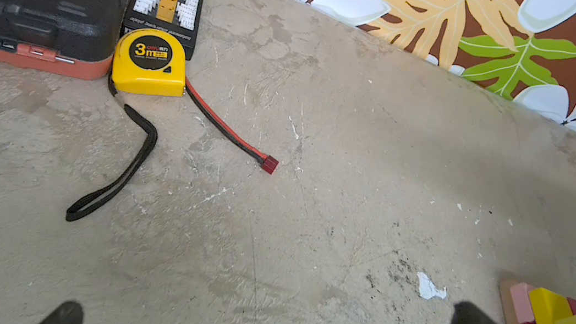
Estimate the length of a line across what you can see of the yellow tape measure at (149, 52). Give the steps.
True size ≈ 5.5 cm
Opposite edges: (147, 94), (151, 29)
Apparent size = √((151 - 147)² + (94 - 29)²) = 65 px
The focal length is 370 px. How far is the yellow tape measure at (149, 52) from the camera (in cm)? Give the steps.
Depth = focal length × true size / apparent size = 370 × 5.5 / 65 = 31.3 cm
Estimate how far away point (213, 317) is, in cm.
23.8
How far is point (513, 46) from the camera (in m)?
0.564
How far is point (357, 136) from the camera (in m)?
0.395
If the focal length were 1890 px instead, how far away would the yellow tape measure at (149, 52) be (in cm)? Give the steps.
Depth = focal length × true size / apparent size = 1890 × 5.5 / 65 = 159.9 cm
